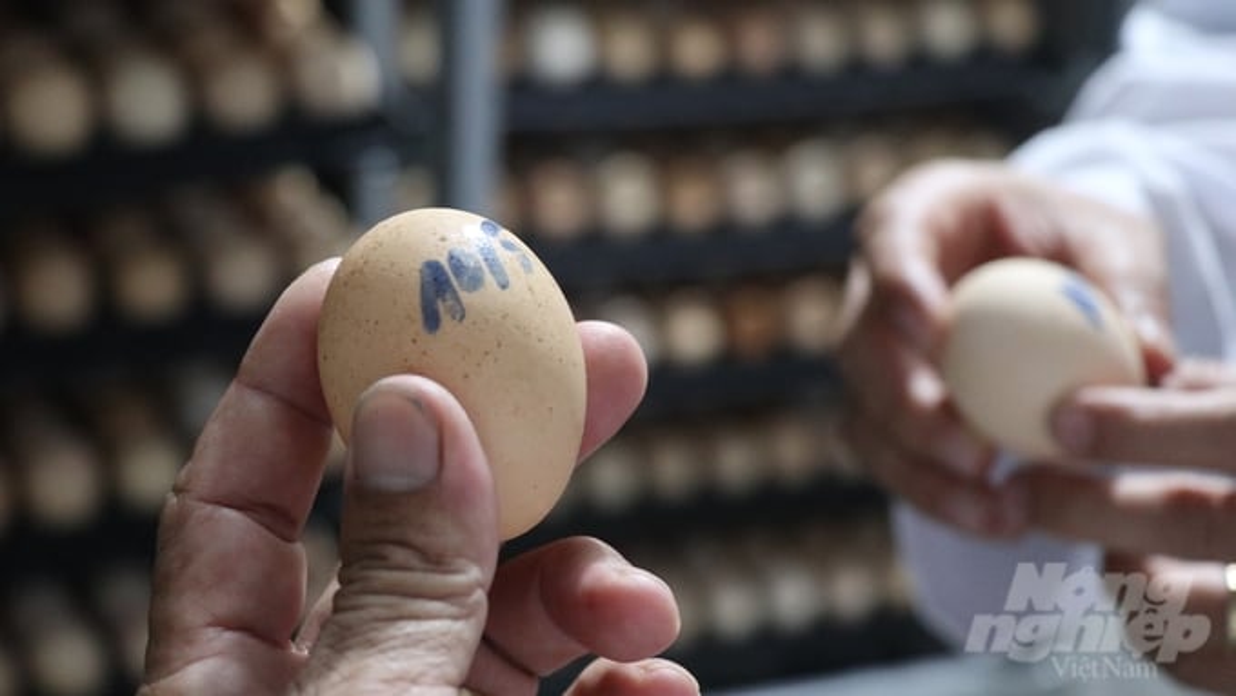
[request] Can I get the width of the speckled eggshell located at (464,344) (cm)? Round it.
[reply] 4 cm
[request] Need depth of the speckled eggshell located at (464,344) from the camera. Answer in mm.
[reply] About 351 mm.
